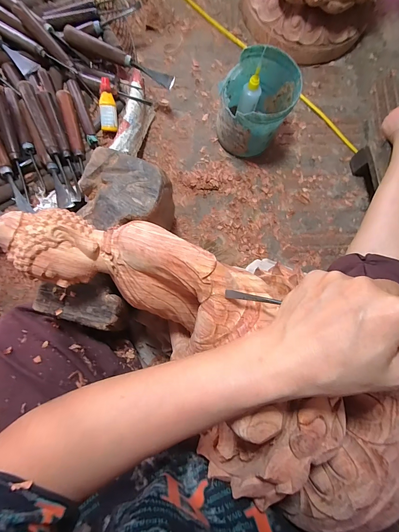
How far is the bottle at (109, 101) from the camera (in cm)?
42.9
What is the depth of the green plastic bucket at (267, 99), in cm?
44.4
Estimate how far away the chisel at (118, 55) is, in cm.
42.8
